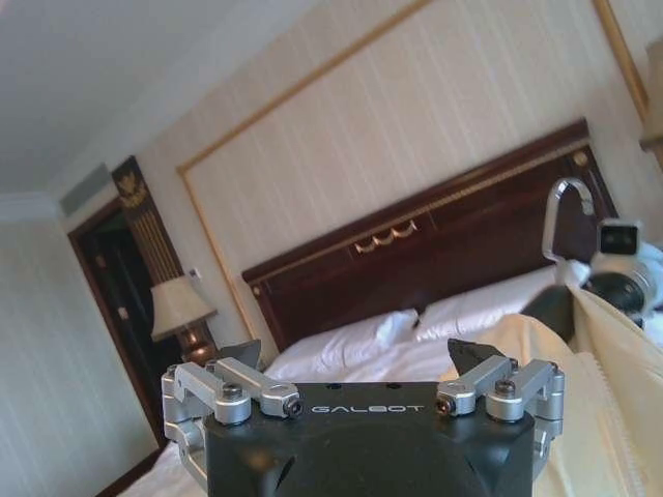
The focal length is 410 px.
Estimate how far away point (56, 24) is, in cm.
181.3
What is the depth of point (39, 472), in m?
2.83
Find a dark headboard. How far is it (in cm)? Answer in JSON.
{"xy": [415, 269], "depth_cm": 204.4}
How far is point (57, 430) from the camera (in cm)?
298.9
